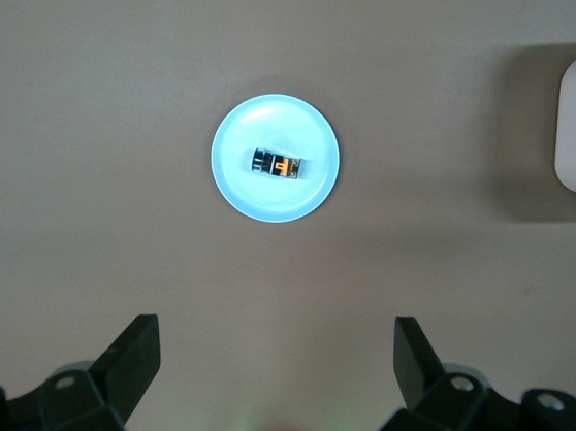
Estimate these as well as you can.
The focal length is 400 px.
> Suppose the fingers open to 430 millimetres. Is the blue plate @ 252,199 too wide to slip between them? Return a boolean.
false
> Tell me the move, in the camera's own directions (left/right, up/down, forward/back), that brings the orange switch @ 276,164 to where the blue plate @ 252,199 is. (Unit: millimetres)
39 left; 50 down; 44 forward
